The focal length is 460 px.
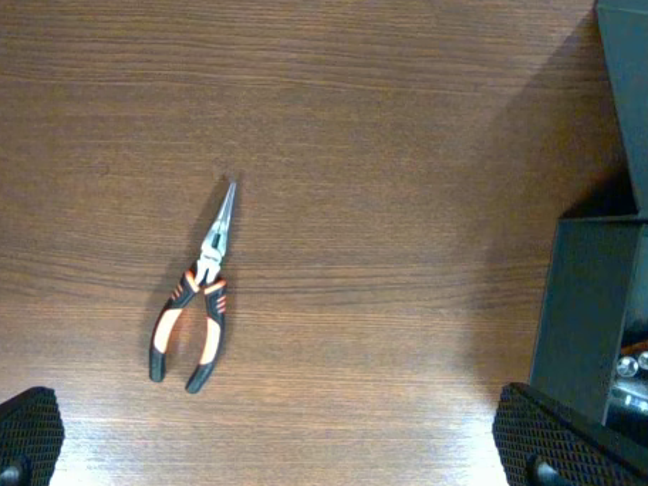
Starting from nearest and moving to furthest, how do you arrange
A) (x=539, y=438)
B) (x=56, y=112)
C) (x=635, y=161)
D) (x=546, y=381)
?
(x=539, y=438)
(x=635, y=161)
(x=56, y=112)
(x=546, y=381)

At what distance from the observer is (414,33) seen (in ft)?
1.205

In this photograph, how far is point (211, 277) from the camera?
0.347 m

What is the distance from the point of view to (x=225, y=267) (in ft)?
1.185

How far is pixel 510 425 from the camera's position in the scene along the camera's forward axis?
94 mm

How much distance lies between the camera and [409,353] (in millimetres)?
379

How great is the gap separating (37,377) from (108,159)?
18.5cm

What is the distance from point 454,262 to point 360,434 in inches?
6.24

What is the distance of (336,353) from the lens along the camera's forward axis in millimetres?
373

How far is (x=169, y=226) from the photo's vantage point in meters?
0.355

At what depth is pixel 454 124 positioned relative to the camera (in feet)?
1.225

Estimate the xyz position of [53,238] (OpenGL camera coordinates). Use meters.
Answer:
(-0.215, 0.004, -0.347)

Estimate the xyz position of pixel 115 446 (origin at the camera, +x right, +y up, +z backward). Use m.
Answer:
(-0.170, -0.167, -0.359)

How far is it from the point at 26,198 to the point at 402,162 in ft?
0.981

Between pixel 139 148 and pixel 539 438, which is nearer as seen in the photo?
pixel 539 438

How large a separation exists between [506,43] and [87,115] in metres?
0.333

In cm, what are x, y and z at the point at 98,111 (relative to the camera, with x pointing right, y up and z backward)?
(-17.6, 10.3, -34.6)

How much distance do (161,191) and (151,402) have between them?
171 millimetres

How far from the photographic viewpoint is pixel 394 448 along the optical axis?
0.382 meters

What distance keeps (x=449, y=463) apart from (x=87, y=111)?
0.407 meters

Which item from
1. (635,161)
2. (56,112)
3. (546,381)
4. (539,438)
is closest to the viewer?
(539,438)

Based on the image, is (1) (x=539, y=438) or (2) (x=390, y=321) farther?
(2) (x=390, y=321)

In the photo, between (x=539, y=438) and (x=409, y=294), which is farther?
(x=409, y=294)
